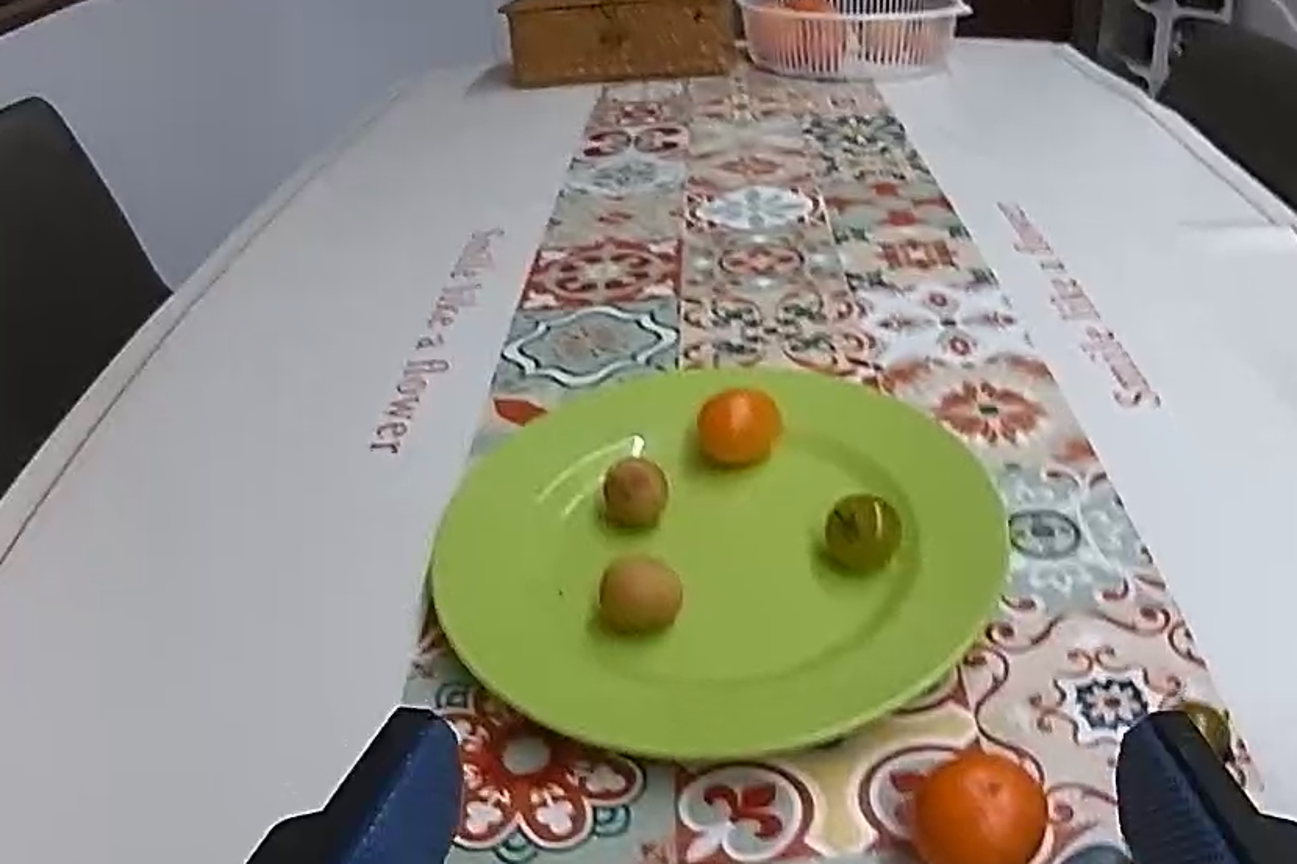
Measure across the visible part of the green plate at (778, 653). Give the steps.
True size ~ 21.3 cm
Opposite edges: (432, 566), (1007, 566)
Size in the image = 1007 - 432 = 575 px
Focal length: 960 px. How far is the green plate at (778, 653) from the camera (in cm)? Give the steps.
Depth = focal length * true size / size in the image = 960 * 21.3 / 575 = 35.6 cm
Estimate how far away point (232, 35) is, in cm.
141.1
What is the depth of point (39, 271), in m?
0.82
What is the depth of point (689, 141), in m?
0.81
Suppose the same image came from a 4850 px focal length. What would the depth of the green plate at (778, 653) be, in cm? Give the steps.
Depth = focal length * true size / size in the image = 4850 * 21.3 / 575 = 179.7 cm
